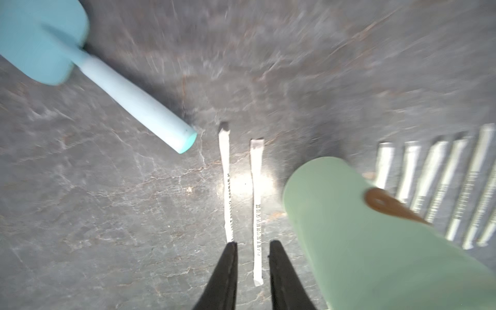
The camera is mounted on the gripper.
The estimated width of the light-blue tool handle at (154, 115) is 0.021 m.
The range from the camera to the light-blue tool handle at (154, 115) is 0.151 m.
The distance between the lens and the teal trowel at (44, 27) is 0.134 m.
